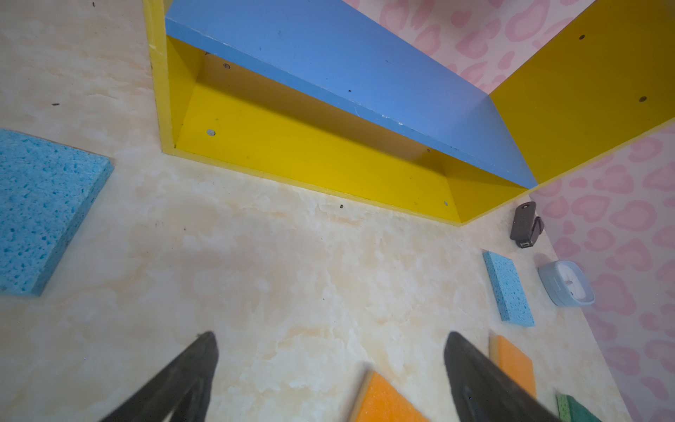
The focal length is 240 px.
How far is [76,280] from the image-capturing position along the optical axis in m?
0.190

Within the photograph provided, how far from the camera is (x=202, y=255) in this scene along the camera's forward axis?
24.0 cm

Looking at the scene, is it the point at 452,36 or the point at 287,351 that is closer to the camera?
the point at 287,351

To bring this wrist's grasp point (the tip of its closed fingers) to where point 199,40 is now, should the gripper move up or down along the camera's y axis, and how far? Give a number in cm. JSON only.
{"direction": "up", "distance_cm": 16.8}

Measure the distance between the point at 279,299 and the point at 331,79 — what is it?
0.709 ft

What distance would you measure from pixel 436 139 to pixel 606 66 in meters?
0.269

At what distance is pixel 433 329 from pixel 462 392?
0.947 ft

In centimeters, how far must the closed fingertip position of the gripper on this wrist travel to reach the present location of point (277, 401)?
17.2

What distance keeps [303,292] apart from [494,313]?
356 millimetres

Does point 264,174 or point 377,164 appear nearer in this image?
point 264,174

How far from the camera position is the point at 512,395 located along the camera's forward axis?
6.3 centimetres

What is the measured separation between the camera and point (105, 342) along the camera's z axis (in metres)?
0.182

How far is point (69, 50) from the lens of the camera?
0.878 ft

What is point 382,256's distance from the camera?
0.349m

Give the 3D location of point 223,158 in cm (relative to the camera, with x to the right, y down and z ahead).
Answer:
(-12.8, -6.0, 28.6)

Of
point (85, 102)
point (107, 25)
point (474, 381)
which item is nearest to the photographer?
point (474, 381)

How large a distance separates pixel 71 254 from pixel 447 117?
1.369ft

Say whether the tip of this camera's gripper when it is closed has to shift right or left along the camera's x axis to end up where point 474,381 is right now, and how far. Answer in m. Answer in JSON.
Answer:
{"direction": "right", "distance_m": 0.047}

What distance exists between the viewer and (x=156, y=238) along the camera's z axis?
0.227m

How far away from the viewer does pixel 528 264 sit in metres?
0.542

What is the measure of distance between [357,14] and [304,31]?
5.33 inches

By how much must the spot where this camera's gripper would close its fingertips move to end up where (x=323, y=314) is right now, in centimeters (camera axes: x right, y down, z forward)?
(-0.6, 6.0, 17.7)

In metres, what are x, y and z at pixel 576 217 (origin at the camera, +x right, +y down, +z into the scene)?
(0.694, 0.017, 0.661)

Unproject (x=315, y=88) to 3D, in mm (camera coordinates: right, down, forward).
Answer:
(-12, -102, 210)

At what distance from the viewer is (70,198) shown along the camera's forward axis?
199mm

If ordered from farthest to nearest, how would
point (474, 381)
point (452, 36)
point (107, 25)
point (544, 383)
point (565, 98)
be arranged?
point (452, 36)
point (544, 383)
point (565, 98)
point (107, 25)
point (474, 381)

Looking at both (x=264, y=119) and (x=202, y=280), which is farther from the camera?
(x=264, y=119)
